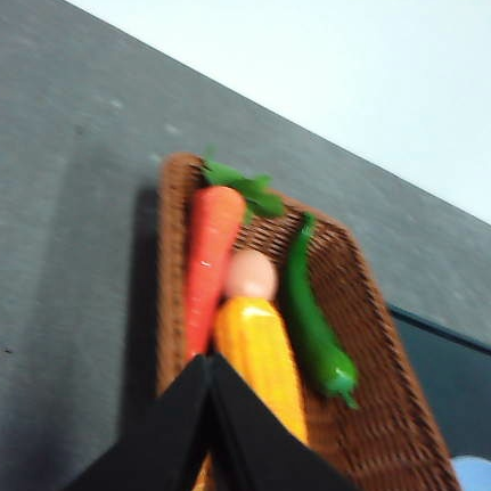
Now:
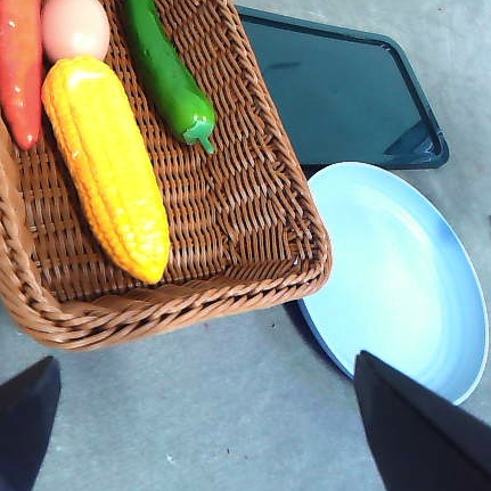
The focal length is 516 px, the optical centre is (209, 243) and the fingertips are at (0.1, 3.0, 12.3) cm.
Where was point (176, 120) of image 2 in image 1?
[318, 369]
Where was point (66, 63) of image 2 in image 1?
[244, 300]
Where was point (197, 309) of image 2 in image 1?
out of view
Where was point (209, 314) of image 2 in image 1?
out of view
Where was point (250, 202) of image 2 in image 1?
[385, 470]
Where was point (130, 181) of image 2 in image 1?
[283, 409]
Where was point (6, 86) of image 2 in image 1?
[188, 307]
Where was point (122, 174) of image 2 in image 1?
[277, 401]
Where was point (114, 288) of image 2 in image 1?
out of view
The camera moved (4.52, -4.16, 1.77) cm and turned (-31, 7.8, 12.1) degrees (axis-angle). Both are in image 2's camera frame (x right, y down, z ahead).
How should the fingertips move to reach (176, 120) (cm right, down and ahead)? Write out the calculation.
In image 1: (318, 369)
Lens distortion: small
Corrected for the turn = (318, 369) rotated by (31, -7.8, -12.1) degrees = (241, 66)
Disparity in x = 241 - 176 = 65 px
Pixels from centre = 241 - 209 = 32 px
Depth = (focal length × move right - pixels from centre × move ahead) / disparity = (516 × 4.52 - 32 × 1.77) / 65 = (2332.32 - 56.64) / 65 = 2275.68 / 65 = 35.0 cm
Right of the camera = (x - centre x) × depth / focal length = (176 - 209) × 35.0 / 516 = -2.2 cm
Down from the camera = (y - centre y) × depth / focal length = (120 - 243) × 35.0 / 516 = -8.3 cm
From the fingertips = (right, down, depth) - fingertips = (-2.2, -8.3, 35.0) - (0.1, 3.0, 12.3) = (-2.3, -11.3, 22.7) cm
Between the fingers? no
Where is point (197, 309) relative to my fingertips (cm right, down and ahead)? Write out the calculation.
In image 1: out of view, so can't triangulate
Depth by eye ≈ 25.7 cm
Right of the camera = (x - centre x) × depth / focal length = (197 - 209) × 25.7 / 516 = -0.6 cm
Down from the camera = (y - centre y) × depth / focal length = (309 - 243) × 25.7 / 516 = 3.3 cm
From the fingertips = (right, down, depth) - fingertips = (-0.6, 3.3, 25.7) - (0.1, 3.0, 12.3) = (-0.7, 0.3, 13.4) cm
Between the fingers? no
